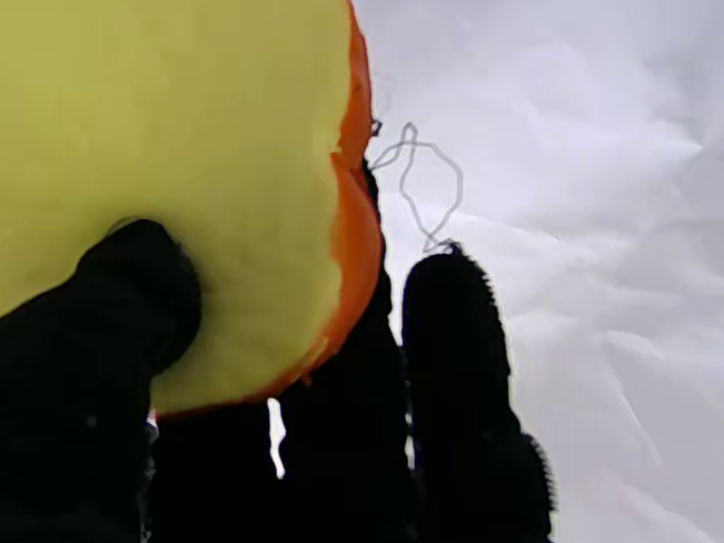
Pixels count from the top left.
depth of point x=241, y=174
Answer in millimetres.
about 105 mm
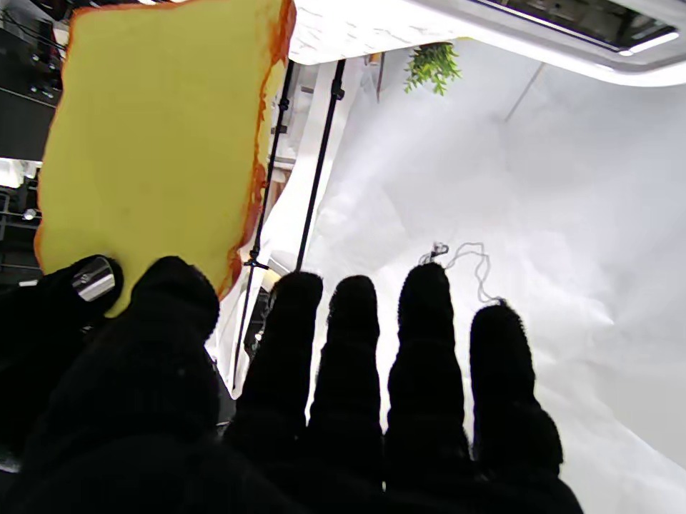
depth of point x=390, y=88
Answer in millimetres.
about 861 mm
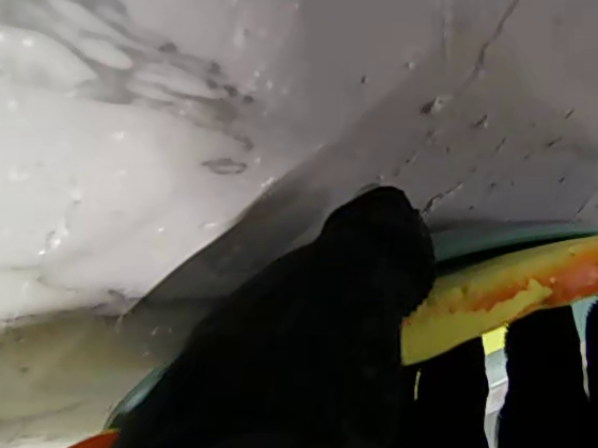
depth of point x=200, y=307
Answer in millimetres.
about 161 mm
